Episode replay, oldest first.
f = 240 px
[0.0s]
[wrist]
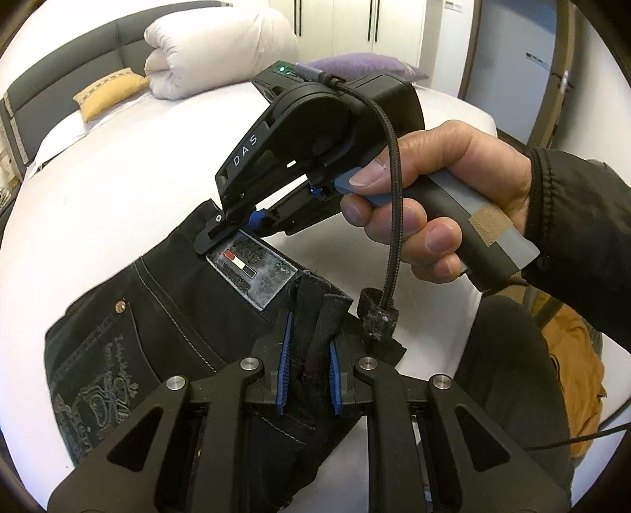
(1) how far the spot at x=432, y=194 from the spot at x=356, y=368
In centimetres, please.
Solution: 8.5
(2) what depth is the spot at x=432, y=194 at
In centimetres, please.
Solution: 10.4
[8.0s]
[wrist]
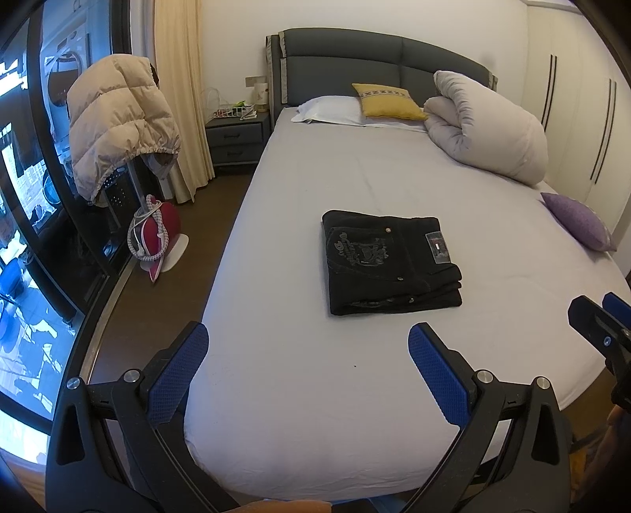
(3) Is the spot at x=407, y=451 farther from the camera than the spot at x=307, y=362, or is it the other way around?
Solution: spot at x=307, y=362
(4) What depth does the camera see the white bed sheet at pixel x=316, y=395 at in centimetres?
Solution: 26.5
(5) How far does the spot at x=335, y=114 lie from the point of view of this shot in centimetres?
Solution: 125.0
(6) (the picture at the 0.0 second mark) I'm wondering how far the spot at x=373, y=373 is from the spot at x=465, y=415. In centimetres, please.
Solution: 3.4
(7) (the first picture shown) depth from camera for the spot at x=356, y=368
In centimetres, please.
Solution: 7.3
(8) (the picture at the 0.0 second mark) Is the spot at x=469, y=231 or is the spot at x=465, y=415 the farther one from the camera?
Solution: spot at x=469, y=231
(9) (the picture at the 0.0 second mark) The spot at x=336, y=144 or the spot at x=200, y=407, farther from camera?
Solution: spot at x=336, y=144
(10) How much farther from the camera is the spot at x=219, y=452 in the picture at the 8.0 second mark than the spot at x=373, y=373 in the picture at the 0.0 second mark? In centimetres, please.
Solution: 13.3
